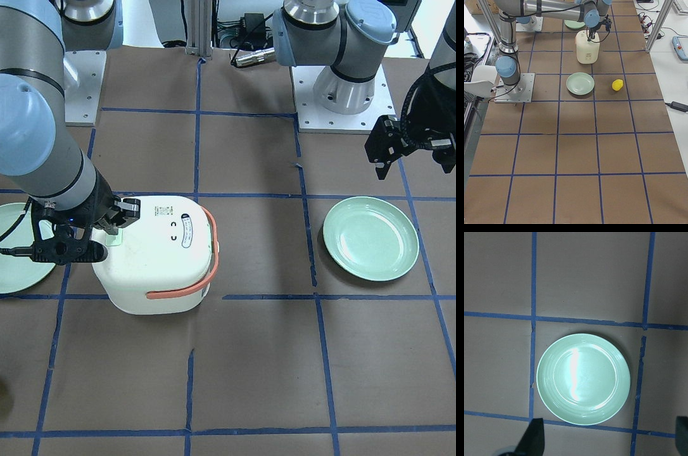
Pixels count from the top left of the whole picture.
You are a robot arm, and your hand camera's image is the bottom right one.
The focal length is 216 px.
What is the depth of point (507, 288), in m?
0.47
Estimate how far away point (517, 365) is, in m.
0.50
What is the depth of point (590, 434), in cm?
50.5
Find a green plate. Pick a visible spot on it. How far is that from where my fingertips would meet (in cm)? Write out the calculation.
Where the fingertips would meet: pixel (607, 422), depth ~ 16.0 cm
Green plate: pixel (583, 379), depth ~ 48.3 cm
Forward = object depth - fingertip depth = 48.3 - 16.0 = 32.3 cm
Right of the fingertips ~ -3.2 cm
Down from the fingertips ~ 2.1 cm
Distance = sqrt(forward**2 + right**2 + down**2) = sqrt(32.3**2 + (-3.2)**2 + 2.1**2) = 32.5 cm
